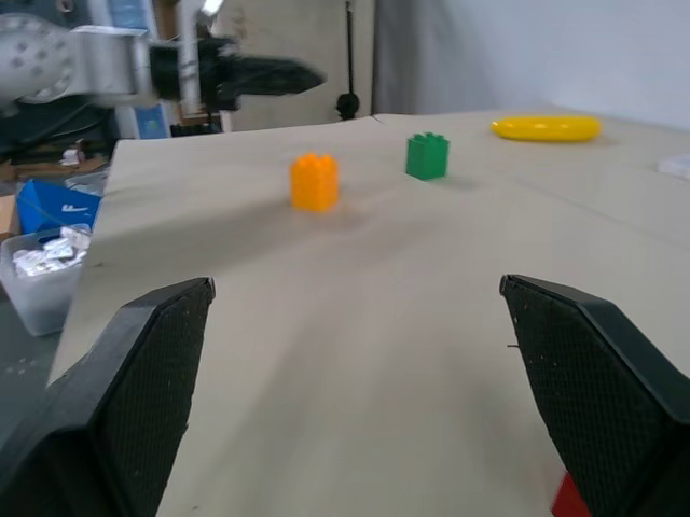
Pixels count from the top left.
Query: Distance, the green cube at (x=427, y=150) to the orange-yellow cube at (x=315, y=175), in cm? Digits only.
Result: 13.6
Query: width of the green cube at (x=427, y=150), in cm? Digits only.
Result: 4.1
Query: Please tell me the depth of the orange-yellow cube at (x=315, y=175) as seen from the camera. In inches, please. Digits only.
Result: 13.8
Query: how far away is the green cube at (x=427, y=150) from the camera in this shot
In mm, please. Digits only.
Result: 424
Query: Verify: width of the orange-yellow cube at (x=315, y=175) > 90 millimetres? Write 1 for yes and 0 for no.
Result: 0
